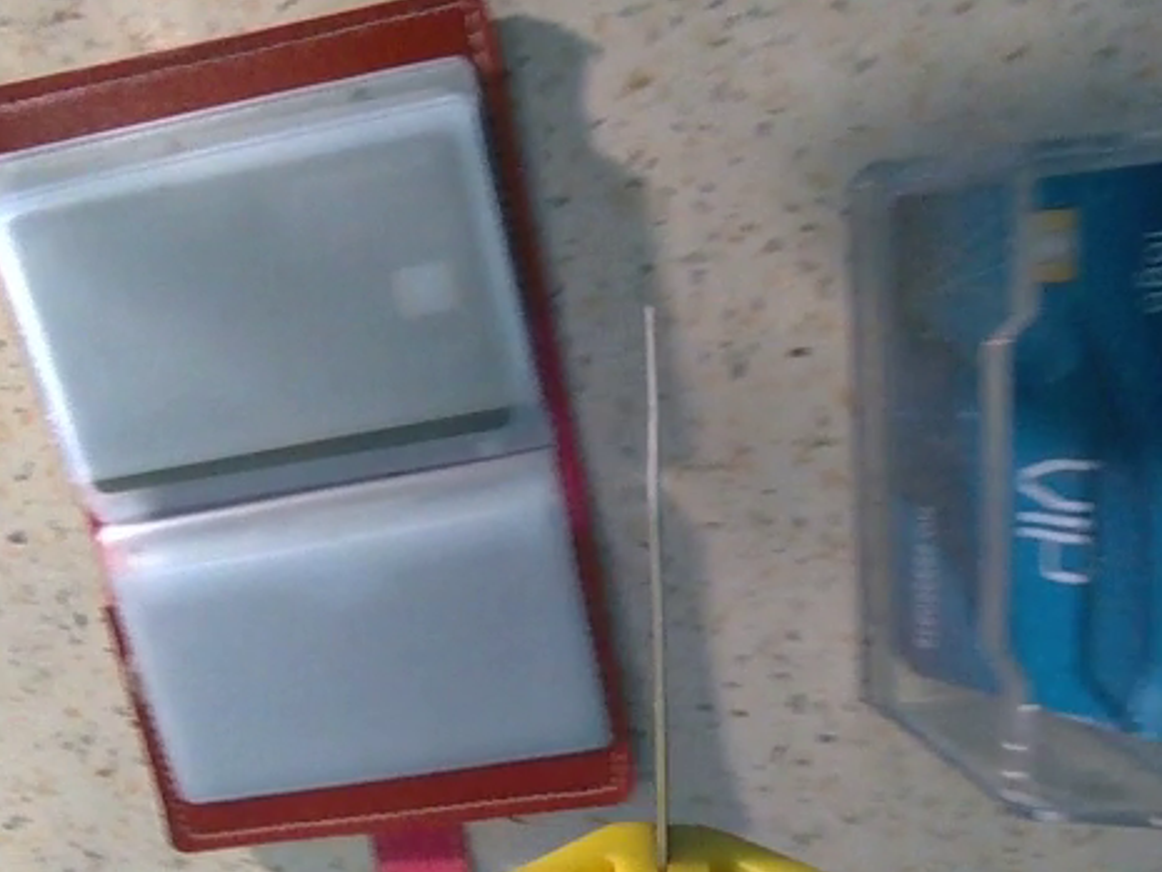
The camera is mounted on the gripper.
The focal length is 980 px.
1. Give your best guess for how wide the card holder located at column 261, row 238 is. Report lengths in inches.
3.9
